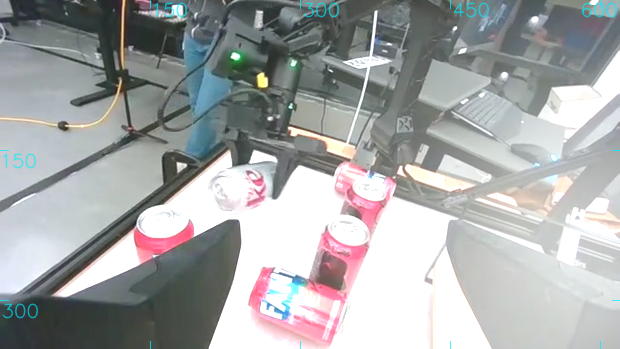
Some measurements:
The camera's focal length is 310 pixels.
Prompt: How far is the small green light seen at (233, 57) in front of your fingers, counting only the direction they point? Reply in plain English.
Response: About 31.2cm.

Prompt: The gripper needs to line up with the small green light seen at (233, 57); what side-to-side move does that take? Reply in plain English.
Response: That's 10.8cm to the left.

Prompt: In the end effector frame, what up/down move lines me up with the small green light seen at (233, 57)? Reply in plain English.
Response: It's 6.2cm up.

